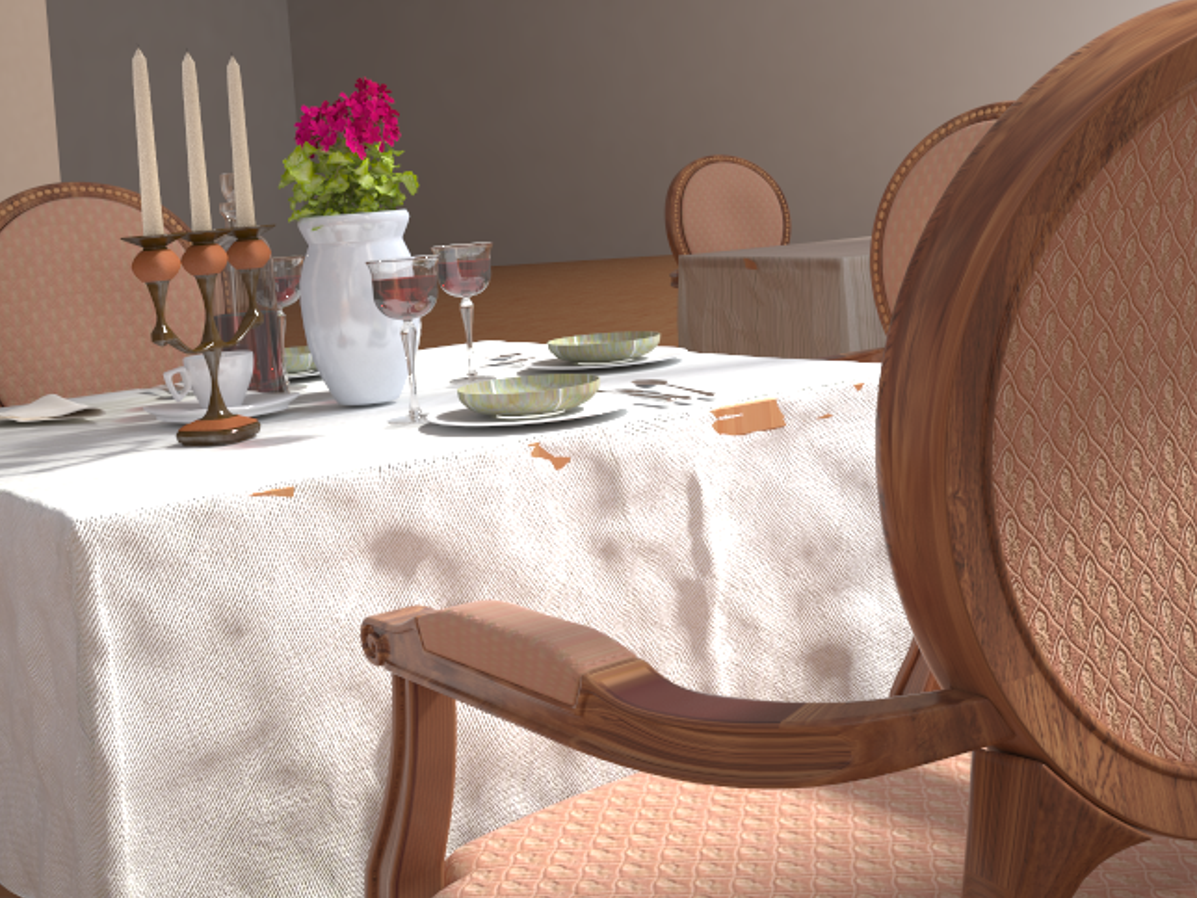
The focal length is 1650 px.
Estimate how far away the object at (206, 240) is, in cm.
136.0
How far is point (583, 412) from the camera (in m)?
1.343
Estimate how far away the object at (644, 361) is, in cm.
170.1
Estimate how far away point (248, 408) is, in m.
1.490
